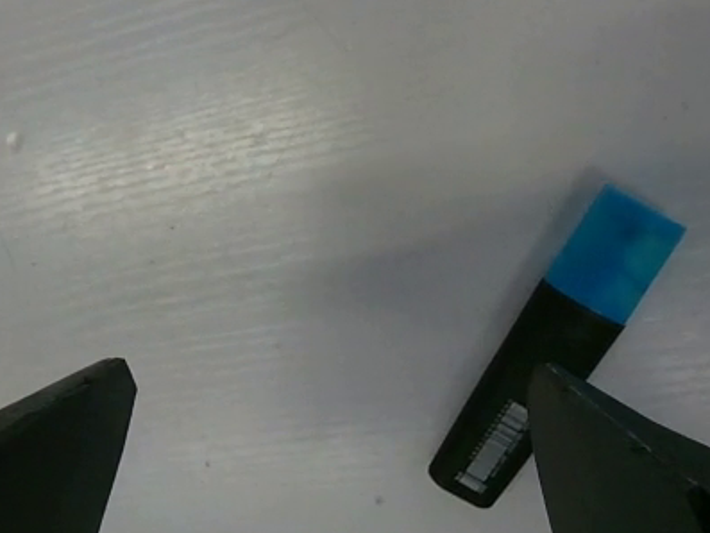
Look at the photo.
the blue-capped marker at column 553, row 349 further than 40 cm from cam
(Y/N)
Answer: N.
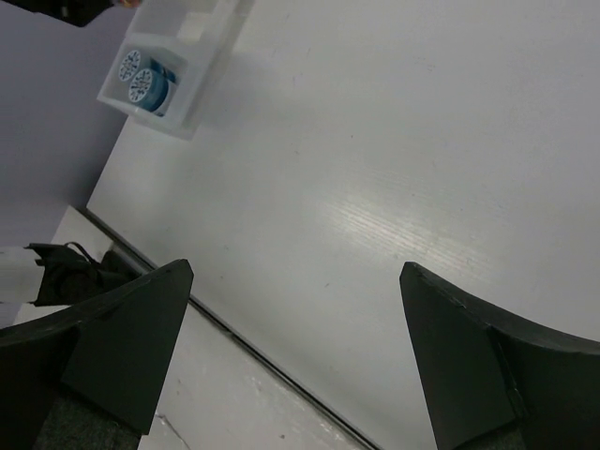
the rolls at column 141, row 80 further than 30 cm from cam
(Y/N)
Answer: Y.
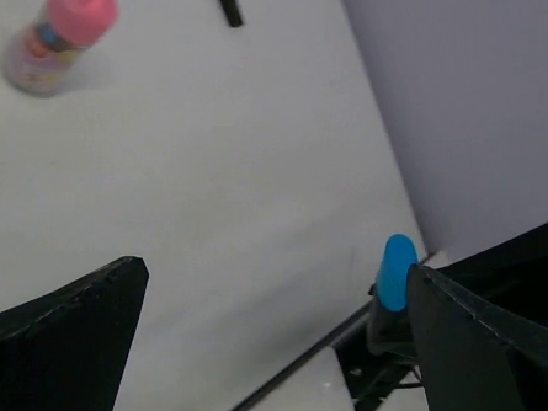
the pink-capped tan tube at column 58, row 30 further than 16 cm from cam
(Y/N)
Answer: Y.
